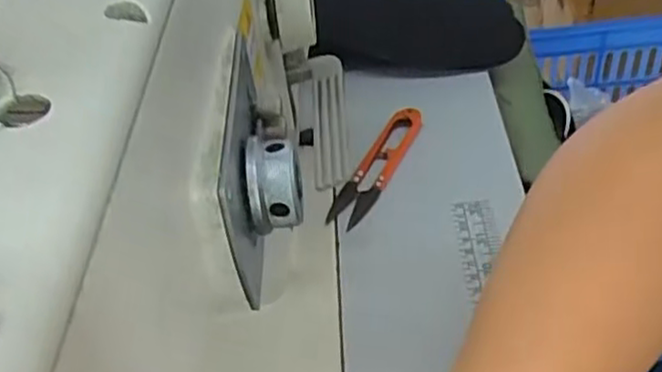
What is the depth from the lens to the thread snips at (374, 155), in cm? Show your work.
Opposite edges: (409, 107), (327, 224)
Actual span across the line of sight ~ 10.0 cm
Span in pixels = sqrt((409 - 327)**2 + (224 - 107)**2) = 143 px
Focal length ~ 690 px
Depth = focal length * actual span / span in pixels = 690 * 10.0 / 143 = 48.3 cm
